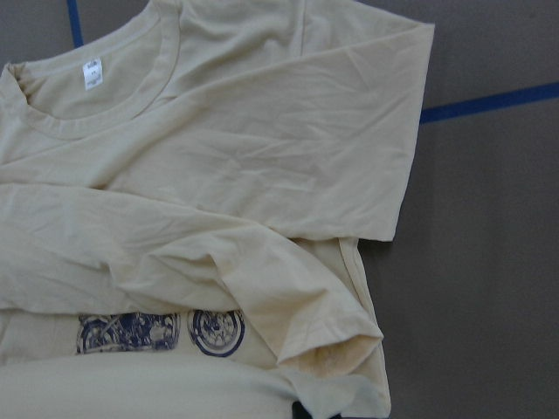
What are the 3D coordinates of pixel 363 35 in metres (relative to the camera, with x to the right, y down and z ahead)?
(0.063, -0.132, 0.308)

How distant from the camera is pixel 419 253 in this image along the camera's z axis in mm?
304

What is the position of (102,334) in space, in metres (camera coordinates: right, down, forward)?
(-0.159, 0.113, 0.360)

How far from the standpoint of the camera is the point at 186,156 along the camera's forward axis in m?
0.346

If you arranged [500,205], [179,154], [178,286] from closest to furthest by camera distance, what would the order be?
[500,205]
[178,286]
[179,154]

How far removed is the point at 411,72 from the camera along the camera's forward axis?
296 mm

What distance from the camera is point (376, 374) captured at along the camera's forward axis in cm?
28.7

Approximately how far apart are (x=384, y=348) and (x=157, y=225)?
20.4 cm

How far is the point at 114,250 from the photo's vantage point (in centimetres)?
34.0

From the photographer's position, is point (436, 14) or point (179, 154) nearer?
point (436, 14)

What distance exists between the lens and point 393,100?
0.301 metres

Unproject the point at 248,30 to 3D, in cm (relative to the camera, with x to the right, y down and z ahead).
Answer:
(-2.7, -14.7, 33.4)

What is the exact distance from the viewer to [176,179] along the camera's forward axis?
347mm

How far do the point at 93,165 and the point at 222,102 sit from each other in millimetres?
135

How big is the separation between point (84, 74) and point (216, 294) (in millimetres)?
244

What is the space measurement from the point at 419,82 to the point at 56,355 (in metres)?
0.397

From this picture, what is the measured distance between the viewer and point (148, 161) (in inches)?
14.02

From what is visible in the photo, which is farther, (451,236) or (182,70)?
(182,70)

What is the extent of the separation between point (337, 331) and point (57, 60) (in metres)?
0.360

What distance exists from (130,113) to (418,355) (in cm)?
31.5

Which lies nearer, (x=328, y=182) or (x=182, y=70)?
(x=328, y=182)

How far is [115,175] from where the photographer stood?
1.195ft

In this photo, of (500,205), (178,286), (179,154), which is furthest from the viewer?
(179,154)
